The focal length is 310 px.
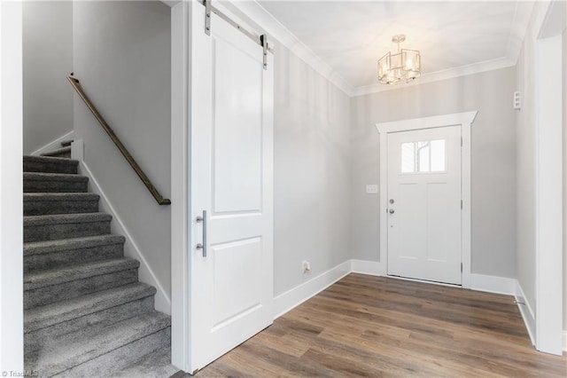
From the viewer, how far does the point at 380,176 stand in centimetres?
430

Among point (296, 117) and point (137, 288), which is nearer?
point (137, 288)

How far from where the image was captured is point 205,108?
207 centimetres

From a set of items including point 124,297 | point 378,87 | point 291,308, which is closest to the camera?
point 124,297

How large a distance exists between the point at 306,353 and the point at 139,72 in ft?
8.39

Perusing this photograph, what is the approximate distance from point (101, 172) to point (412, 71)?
3.08m

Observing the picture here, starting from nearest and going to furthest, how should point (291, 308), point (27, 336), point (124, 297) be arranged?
point (27, 336) < point (124, 297) < point (291, 308)

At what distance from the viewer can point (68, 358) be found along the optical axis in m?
1.75

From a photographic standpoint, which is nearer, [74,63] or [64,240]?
[64,240]

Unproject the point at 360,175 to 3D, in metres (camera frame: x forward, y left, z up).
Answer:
(4.48, -1.11, 0.20)

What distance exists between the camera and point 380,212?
4.31 metres

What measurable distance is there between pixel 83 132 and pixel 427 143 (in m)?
4.00

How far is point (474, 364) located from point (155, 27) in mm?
3392

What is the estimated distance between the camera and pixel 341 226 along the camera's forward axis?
4.20m

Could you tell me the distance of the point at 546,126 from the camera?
2.22m

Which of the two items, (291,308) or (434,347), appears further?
(291,308)

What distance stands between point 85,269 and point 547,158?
342 centimetres

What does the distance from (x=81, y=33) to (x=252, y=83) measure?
2.12 meters

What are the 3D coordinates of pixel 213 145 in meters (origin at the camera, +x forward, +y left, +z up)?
(2.14, 0.48, 0.31)

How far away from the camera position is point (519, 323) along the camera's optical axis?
8.84 ft

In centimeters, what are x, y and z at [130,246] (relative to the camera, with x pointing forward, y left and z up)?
(261, 130, -48)

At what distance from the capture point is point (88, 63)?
10.1ft

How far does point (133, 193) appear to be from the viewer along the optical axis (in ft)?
8.48
